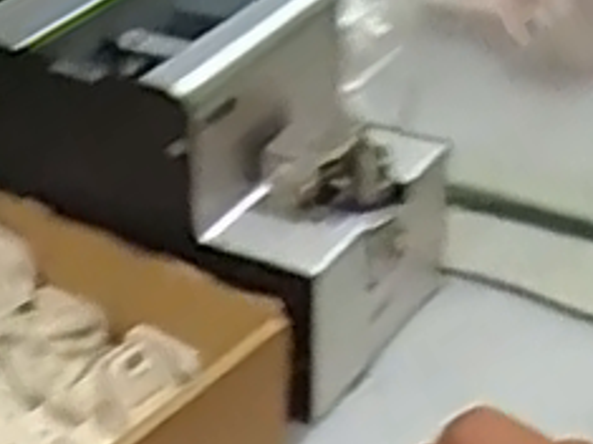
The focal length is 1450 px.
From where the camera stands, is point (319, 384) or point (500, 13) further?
point (500, 13)

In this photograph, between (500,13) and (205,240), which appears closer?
(205,240)

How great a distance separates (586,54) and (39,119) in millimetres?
374

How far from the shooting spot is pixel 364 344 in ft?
2.017

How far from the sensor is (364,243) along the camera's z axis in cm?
60.7

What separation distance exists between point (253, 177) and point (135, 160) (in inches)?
2.43

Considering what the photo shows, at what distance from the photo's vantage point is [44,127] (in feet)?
1.944

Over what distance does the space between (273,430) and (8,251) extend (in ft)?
0.477

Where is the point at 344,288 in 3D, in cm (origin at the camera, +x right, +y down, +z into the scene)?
(2.0, 2.7, 59.1)

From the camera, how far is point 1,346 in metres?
0.609

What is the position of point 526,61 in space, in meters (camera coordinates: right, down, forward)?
(0.134, -0.093, 0.853)

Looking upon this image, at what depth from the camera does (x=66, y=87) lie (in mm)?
577

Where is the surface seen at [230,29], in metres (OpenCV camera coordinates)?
(-0.028, -0.081, 0.610)

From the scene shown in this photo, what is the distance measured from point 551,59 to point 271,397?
0.355 metres

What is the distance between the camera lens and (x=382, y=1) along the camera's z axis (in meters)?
0.858

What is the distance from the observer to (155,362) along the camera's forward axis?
1.904 ft

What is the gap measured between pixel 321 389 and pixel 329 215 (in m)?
0.072

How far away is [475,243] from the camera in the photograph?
0.734 metres

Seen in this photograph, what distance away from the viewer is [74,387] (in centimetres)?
57.6

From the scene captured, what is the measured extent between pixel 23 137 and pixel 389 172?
155 mm
